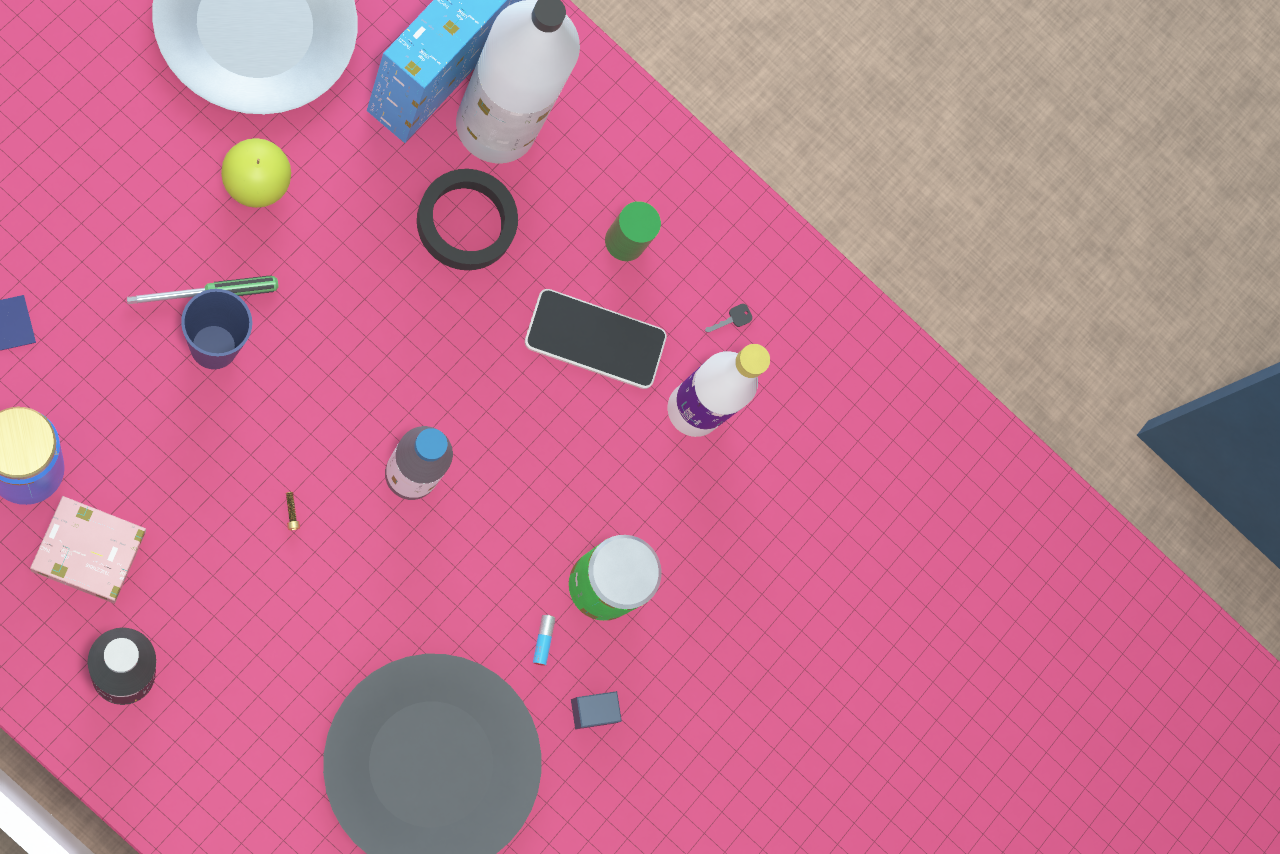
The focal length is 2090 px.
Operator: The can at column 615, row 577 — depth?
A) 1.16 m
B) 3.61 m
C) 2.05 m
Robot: C
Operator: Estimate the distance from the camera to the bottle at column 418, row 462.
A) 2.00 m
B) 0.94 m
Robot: A
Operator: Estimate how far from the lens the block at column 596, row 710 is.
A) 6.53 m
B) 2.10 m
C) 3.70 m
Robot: B
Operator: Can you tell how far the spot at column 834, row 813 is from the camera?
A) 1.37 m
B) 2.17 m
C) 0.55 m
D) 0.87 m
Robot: B
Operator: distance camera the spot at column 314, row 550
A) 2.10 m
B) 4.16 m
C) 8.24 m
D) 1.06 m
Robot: A
